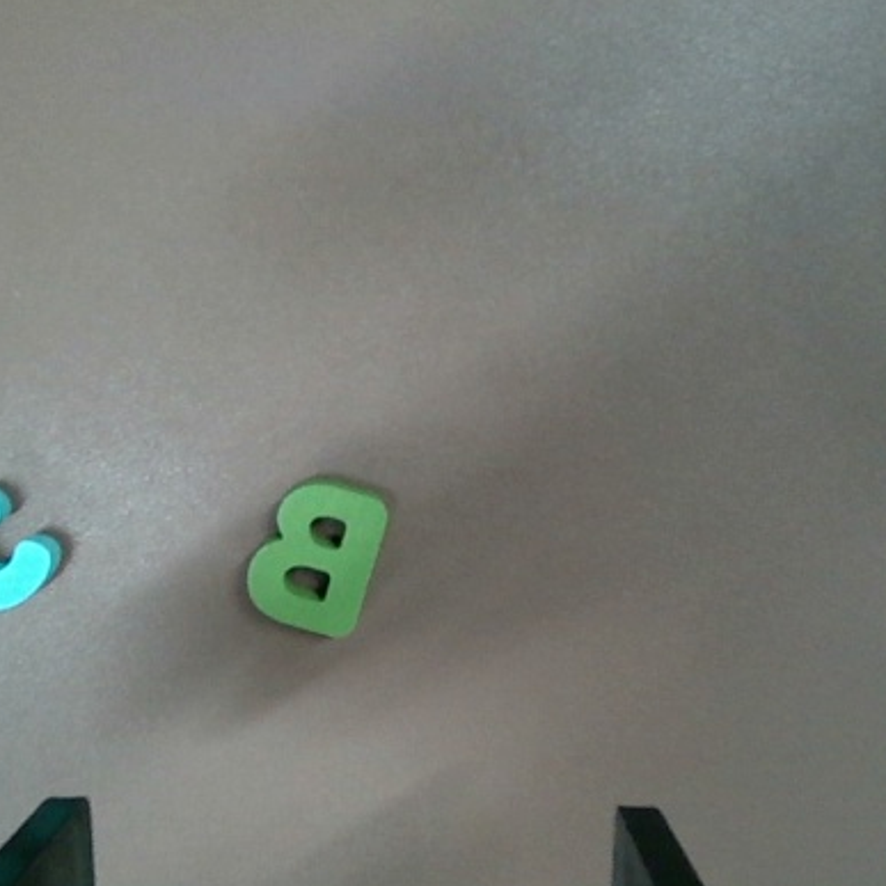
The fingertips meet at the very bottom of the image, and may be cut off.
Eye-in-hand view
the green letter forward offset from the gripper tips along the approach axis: 33 millimetres
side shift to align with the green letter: left 7 millimetres
